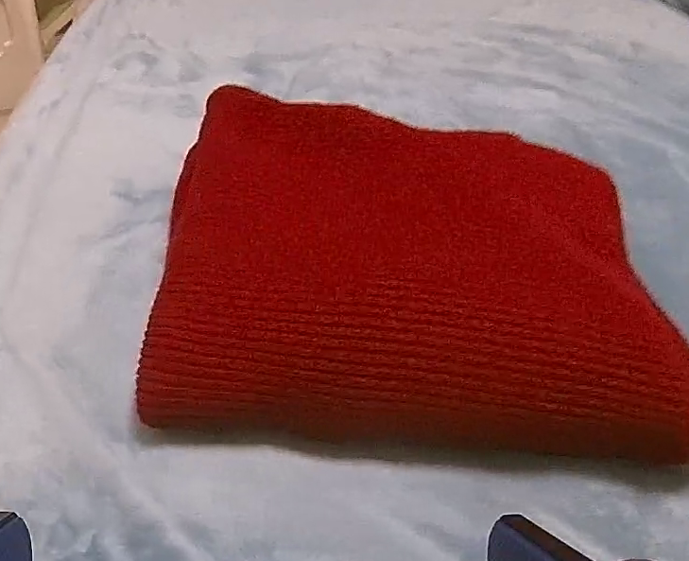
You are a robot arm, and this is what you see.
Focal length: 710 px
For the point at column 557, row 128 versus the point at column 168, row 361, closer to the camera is the point at column 168, row 361.
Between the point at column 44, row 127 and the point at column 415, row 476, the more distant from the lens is the point at column 44, row 127.
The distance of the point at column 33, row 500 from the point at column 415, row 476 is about 195 millimeters.
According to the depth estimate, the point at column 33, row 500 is 315 millimeters from the camera.
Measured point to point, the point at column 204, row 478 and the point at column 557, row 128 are 479 millimeters apart.
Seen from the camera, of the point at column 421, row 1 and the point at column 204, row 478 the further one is the point at column 421, row 1.
